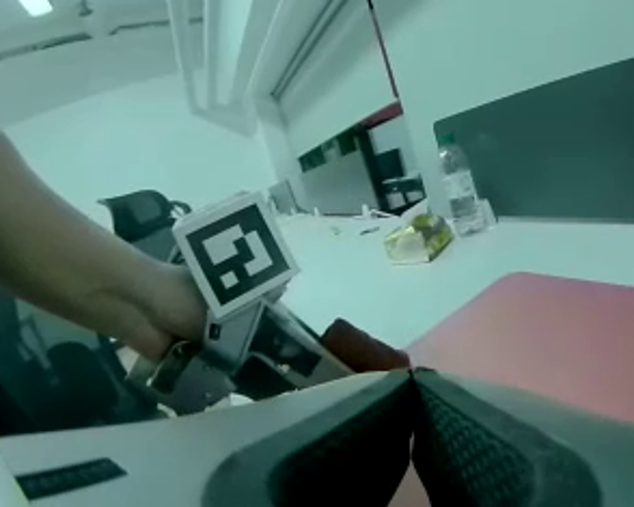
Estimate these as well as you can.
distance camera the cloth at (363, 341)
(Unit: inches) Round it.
About 11 in.
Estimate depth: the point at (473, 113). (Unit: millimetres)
About 535 mm.
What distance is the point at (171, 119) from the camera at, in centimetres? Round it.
About 306 cm.
